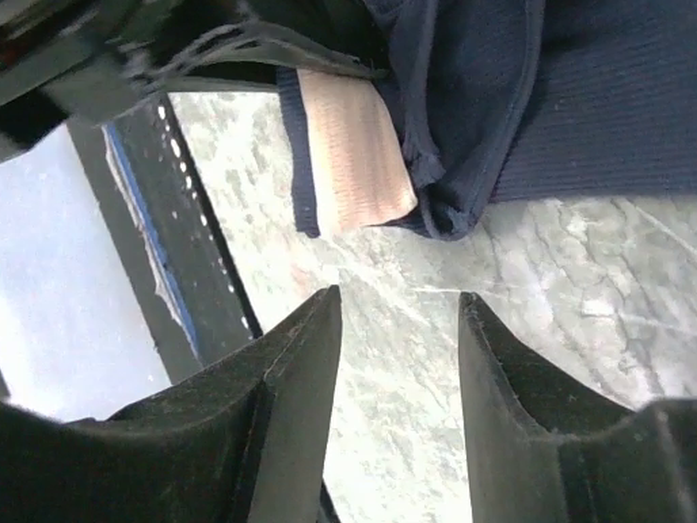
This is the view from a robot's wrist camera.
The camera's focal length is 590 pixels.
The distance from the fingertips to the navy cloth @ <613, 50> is 8.7 cm.
